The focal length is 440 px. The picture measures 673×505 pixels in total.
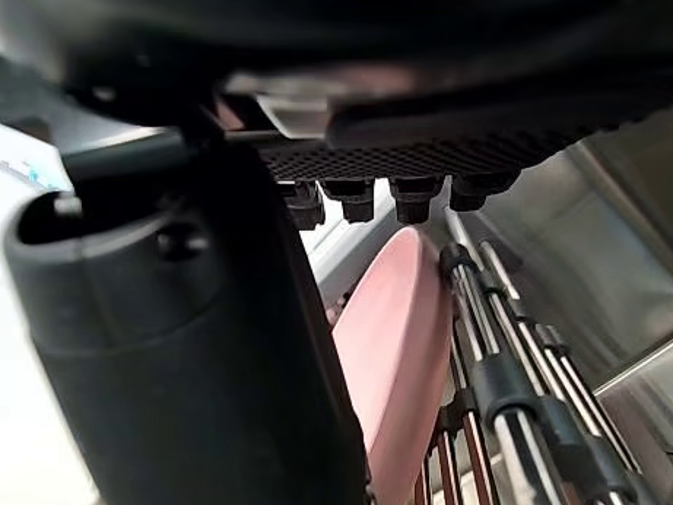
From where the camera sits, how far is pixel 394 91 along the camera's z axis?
0.178 ft

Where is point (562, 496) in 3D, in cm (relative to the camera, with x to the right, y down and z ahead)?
(3.5, 3.8, 6.4)

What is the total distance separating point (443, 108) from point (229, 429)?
0.160ft

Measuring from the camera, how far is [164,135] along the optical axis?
5.4 centimetres

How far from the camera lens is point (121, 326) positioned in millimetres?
49

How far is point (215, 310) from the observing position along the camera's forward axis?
0.052m

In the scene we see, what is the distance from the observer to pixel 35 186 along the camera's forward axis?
442 millimetres

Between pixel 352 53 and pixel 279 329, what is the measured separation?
3.4cm

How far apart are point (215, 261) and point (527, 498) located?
59 mm

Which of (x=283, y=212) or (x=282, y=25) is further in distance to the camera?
(x=283, y=212)

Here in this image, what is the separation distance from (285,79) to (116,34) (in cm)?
1.7

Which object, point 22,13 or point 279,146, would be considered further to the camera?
point 279,146

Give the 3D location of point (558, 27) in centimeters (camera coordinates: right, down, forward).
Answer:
(2.3, -2.3, 4.7)

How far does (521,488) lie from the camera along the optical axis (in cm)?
6.6

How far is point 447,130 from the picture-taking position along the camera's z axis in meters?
0.063

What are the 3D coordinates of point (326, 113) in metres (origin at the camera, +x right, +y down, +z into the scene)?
(-0.001, -0.018, 0.059)

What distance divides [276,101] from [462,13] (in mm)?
24

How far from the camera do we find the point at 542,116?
5.9cm

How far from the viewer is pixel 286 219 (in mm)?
71

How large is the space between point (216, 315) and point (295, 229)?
0.087 feet
